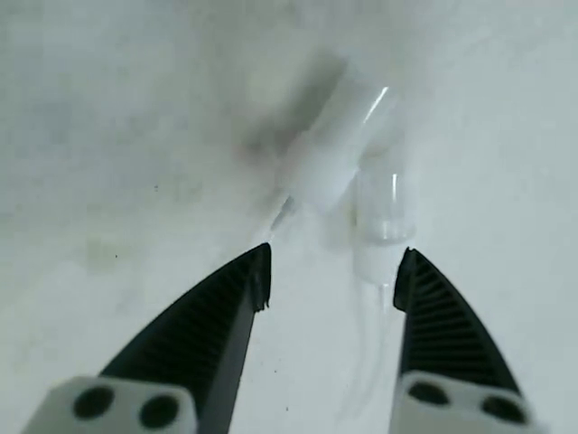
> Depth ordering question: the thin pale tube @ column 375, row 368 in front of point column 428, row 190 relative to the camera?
No
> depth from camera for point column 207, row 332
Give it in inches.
3.8 in
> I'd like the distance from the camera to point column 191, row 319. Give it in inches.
3.9 in
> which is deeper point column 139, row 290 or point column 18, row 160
Point column 139, row 290
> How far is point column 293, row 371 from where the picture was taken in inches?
7.3 in
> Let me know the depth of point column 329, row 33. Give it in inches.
5.3 in
